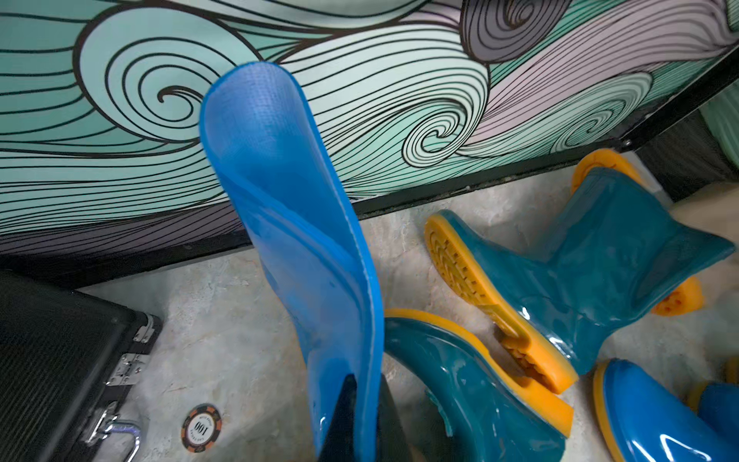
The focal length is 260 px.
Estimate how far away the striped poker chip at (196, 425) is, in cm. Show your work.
True size: about 4.1 cm
Edges: (185, 417), (216, 439)
Size in the image = sqrt((216 - 185)^2 + (439 - 417)^2) = 38 px
Distance = focal length * true size / size in the image = 260 * 4.1 / 38 = 28.1 cm
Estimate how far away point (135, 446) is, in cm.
26.9
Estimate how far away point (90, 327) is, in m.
0.257
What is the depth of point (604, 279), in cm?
31.2
